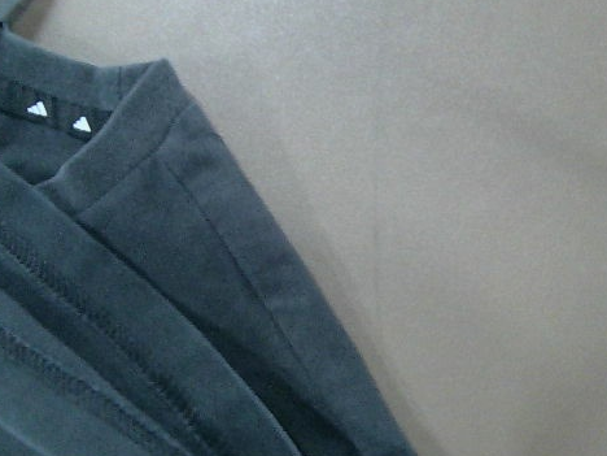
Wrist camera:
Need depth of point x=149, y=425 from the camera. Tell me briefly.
The scene depth at point x=149, y=425 is 167 mm.

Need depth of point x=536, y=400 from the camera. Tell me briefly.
The scene depth at point x=536, y=400 is 155 mm.

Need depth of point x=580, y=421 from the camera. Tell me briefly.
The scene depth at point x=580, y=421 is 152 mm.

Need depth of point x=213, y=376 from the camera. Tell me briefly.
The scene depth at point x=213, y=376 is 168 mm.

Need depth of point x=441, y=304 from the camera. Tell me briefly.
The scene depth at point x=441, y=304 is 162 mm.

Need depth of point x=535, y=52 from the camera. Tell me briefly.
The scene depth at point x=535, y=52 is 164 mm.

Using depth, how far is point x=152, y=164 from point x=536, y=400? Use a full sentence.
The actual distance between point x=152, y=164 and point x=536, y=400 is close to 123 mm.

